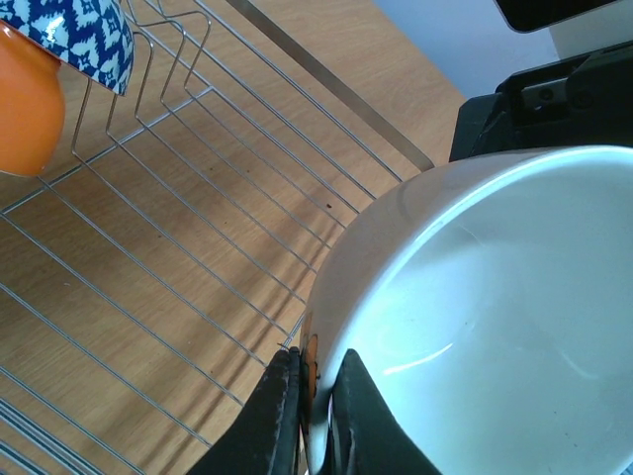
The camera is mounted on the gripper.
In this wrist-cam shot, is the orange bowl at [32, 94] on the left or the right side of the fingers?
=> Pretty sure it's left.
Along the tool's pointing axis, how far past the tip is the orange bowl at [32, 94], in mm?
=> Still 131 millimeters.
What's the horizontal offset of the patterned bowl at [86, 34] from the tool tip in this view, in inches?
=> It's 4.8 inches left.
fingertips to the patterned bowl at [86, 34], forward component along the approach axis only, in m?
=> 0.153 meters ahead.
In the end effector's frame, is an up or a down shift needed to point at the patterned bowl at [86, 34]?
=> It's up.
